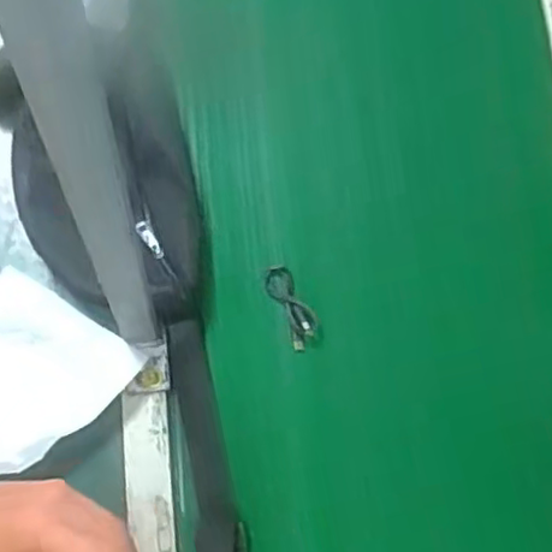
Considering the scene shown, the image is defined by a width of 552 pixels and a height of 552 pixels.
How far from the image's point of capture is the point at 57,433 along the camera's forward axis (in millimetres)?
631

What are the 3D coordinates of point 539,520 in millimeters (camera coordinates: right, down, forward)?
(275, 256, 819)

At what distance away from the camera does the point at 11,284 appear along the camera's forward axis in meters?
0.683

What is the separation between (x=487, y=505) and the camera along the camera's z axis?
829 mm

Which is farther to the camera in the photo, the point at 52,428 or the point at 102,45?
the point at 102,45

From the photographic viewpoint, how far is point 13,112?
2.363 feet

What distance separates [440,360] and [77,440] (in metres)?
0.397

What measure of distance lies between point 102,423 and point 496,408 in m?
0.425

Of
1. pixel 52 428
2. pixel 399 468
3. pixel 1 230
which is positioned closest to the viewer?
pixel 52 428

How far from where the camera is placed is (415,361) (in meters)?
0.834

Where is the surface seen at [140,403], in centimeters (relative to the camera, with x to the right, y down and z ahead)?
(-11.8, 11.1, 66.5)

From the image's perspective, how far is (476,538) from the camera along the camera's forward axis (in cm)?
82.6

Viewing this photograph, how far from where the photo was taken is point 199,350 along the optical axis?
2.228 feet

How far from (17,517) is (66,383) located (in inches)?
7.47

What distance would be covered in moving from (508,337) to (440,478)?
0.165m

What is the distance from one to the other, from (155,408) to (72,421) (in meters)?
0.074

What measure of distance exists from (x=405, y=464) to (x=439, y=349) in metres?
0.130

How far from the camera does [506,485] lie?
829 millimetres

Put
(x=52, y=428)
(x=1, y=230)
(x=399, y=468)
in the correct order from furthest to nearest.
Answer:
1. (x=399, y=468)
2. (x=1, y=230)
3. (x=52, y=428)

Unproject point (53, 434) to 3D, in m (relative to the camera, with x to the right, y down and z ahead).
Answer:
(-0.186, 0.132, 0.630)

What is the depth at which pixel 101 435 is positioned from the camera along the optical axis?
2.082 feet

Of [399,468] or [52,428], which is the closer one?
[52,428]
